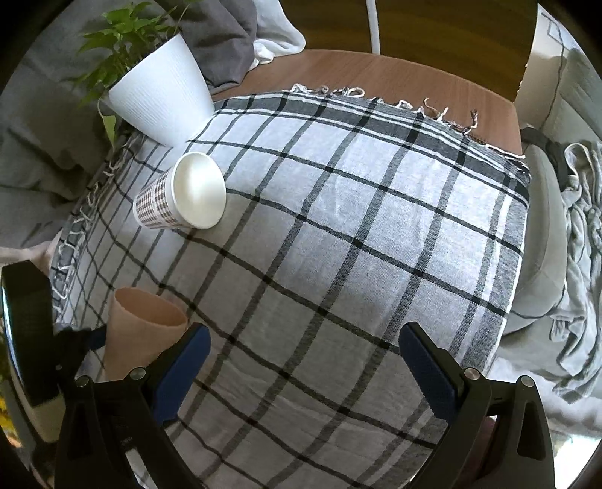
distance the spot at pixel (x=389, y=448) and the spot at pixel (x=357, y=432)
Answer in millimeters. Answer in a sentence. The distance separating the spot at pixel (x=389, y=448) and the spot at pixel (x=357, y=432) is roughly 31 millimeters.
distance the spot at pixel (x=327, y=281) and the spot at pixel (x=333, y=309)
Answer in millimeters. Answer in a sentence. The distance separating the spot at pixel (x=327, y=281) and the spot at pixel (x=333, y=309) is roughly 22 millimeters.
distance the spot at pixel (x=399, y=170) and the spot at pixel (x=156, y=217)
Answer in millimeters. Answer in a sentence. The distance separating the spot at pixel (x=399, y=170) and the spot at pixel (x=156, y=217) is roughly 232 millimeters.
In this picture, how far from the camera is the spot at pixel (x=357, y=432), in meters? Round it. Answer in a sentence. From where the picture was taken, the spot at pixel (x=357, y=432) is about 0.13 meters away.
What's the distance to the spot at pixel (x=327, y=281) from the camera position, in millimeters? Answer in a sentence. Along the camera's viewing axis, the spot at pixel (x=327, y=281) is 175 millimeters out.
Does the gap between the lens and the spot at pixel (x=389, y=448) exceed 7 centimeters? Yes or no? Yes.
